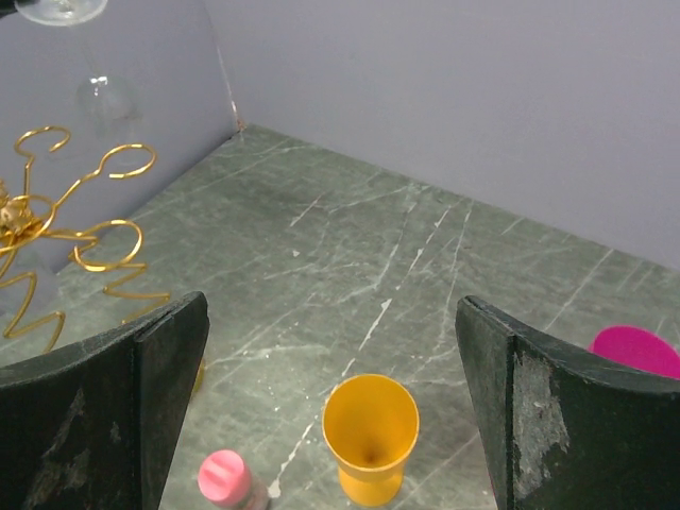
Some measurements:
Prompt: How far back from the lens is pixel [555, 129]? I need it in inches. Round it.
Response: About 24 in.

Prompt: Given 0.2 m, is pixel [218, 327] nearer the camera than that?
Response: No.

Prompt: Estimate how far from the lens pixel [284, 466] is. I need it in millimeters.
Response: About 487 mm.

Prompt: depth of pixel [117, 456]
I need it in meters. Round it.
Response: About 0.09 m.

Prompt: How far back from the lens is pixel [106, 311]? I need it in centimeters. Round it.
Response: About 64 cm.

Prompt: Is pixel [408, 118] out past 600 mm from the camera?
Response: Yes.

